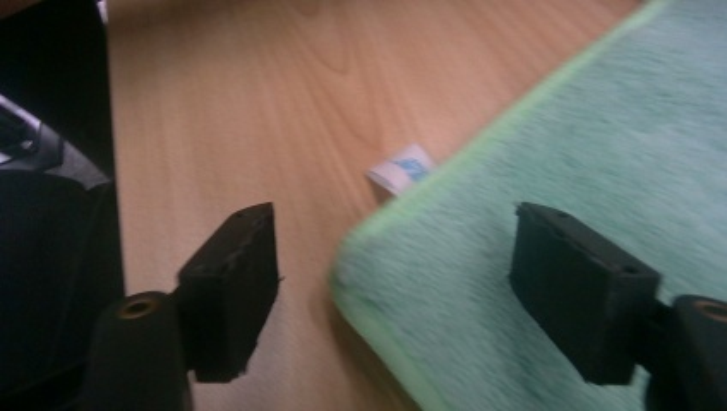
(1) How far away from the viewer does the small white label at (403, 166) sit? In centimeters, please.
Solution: approx. 13.2 cm
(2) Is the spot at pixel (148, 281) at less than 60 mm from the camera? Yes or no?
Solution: no
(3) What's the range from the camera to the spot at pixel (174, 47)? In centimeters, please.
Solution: approx. 17.8 cm
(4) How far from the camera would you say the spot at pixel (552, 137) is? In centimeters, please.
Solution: approx. 12.8 cm
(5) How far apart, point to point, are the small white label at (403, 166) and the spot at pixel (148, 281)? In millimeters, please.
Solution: approx. 98 mm
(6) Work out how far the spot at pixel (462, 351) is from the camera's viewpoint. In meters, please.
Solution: approx. 0.106 m
